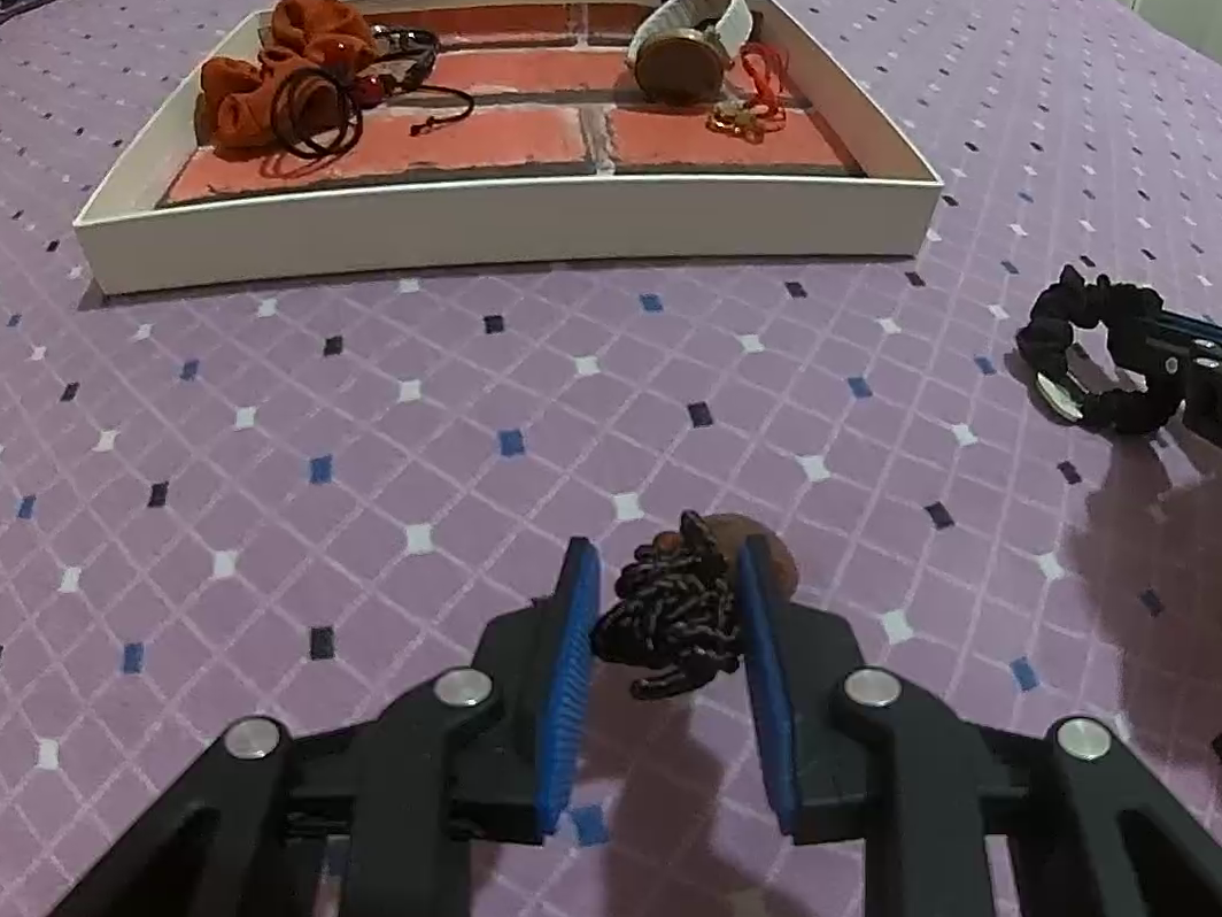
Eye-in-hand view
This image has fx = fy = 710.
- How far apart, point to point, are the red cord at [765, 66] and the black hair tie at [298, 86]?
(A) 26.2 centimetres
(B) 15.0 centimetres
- (A)
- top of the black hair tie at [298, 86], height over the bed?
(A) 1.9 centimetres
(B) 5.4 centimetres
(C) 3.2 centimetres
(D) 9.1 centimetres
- (C)
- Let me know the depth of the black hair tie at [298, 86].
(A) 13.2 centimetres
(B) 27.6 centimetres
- (B)
